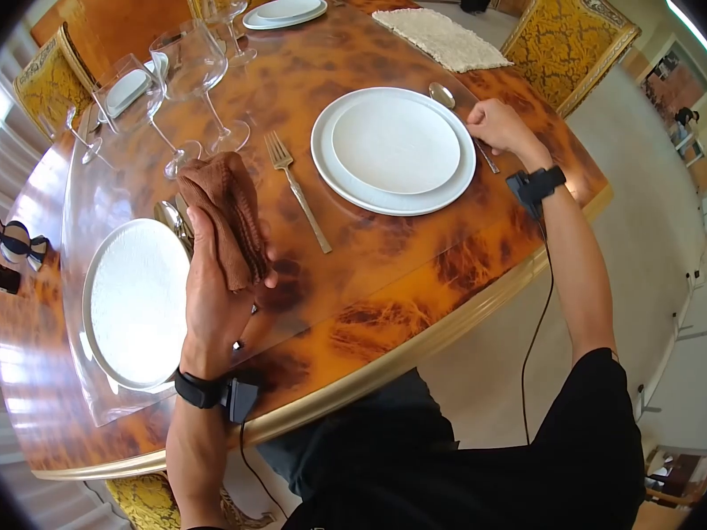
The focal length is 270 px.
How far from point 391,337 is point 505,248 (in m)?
0.198

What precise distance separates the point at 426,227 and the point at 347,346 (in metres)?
0.176

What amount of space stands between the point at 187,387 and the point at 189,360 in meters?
0.029

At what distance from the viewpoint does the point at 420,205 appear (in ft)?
1.063

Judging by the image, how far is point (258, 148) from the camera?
0.365 m

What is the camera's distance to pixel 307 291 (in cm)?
31.5

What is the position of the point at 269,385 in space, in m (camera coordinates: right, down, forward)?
(-0.098, 0.139, 0.283)

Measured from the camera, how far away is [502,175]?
0.358 metres

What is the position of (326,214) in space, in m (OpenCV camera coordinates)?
(-0.034, -0.064, 0.341)

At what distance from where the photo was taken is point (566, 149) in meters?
0.390

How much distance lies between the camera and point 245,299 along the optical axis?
0.256 m

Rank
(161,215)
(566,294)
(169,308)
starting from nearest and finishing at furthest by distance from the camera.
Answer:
1. (566,294)
2. (169,308)
3. (161,215)

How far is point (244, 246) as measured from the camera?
0.225 meters

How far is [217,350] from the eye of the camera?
0.224 meters

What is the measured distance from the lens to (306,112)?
0.381 m

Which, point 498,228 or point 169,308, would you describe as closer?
point 169,308

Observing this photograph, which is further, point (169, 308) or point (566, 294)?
point (169, 308)

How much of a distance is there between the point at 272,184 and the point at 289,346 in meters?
0.213

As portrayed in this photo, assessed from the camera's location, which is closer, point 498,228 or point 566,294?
point 566,294

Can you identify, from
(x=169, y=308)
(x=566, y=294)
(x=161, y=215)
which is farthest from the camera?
(x=161, y=215)

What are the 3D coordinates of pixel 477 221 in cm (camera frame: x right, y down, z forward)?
(16.9, -5.9, 34.0)

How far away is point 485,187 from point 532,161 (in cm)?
9.8

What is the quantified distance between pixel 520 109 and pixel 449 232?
0.357 meters
